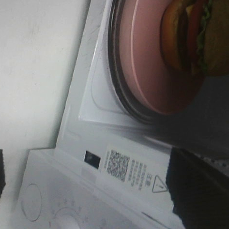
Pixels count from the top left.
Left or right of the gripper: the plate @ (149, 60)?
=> Right.
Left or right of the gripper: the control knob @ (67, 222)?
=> Left.
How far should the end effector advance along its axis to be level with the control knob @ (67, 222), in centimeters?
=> Around 6.4 centimeters.
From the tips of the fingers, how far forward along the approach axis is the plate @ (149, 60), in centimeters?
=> Around 20.6 centimeters.
